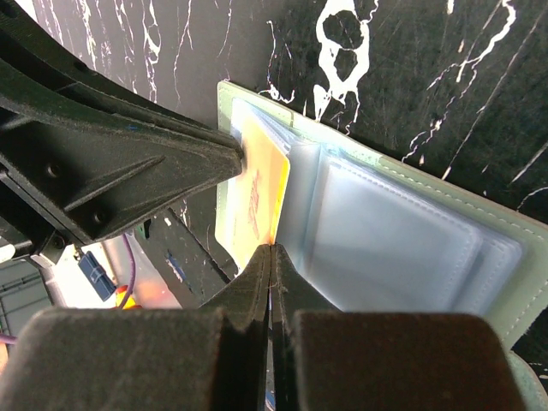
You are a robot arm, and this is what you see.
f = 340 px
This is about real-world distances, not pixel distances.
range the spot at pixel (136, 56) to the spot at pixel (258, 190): 171 millimetres.
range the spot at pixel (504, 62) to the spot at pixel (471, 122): 16 millimetres.
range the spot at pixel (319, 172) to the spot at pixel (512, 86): 67 millimetres.
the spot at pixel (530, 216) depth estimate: 87 millimetres.
